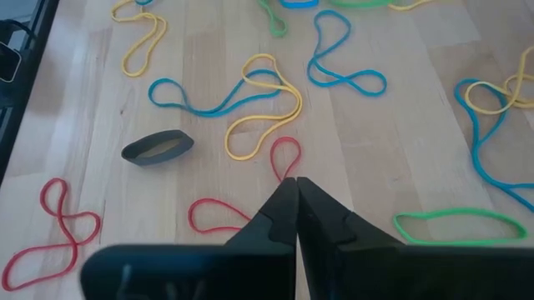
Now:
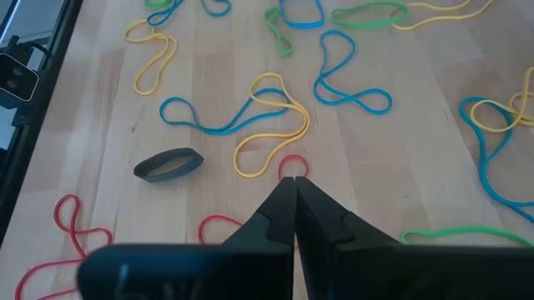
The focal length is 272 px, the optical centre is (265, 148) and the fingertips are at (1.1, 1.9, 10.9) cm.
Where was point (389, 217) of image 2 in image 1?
[381, 199]
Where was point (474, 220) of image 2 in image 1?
[465, 202]
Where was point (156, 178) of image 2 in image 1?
[145, 161]
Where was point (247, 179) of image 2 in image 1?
[239, 161]
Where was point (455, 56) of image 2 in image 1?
[451, 37]
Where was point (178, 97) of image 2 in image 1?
[167, 78]
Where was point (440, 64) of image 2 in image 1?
[436, 45]
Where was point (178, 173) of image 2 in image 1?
[167, 156]
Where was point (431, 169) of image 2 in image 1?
[424, 152]
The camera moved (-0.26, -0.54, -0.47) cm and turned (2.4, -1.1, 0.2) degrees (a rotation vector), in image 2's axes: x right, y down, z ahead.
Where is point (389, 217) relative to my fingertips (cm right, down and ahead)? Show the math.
Same point in image 1: (381, 199)
Lens distortion: small
Without the rotation = (381, 199) rotated by (-2.4, 1.1, -0.2) degrees = (388, 211)
Parallax in y = 211 - 217 = -6 px, too small to triangulate
Depth: about 20.2 cm
Right of the camera = (x - centre x) * depth / focal length = (389 - 265) * 20.2 / 272 = 9.2 cm
Down from the camera = (y - centre y) * depth / focal length = (217 - 148) * 20.2 / 272 = 5.1 cm
From the fingertips = (right, down, depth) - fingertips = (9.2, 5.1, 20.2) - (1.1, 1.9, 10.9) = (8.1, 3.2, 9.3) cm
If I closed now, would that point be between the fingertips? no
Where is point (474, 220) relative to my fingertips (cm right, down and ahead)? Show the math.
Same point in image 1: (465, 202)
Lens distortion: small
Without the rotation = (465, 202) rotated by (-2.4, 1.1, -0.2) degrees = (475, 214)
Parallax in y = 214 - 220 = -6 px, too small to triangulate
Depth: about 19.1 cm
Right of the camera: about 14.9 cm
Down from the camera: about 5.1 cm
From the fingertips = (right, down, depth) - fingertips = (14.9, 5.1, 19.1) - (1.1, 1.9, 10.9) = (13.8, 3.2, 8.2) cm
If I closed now, would that point be between the fingertips? no
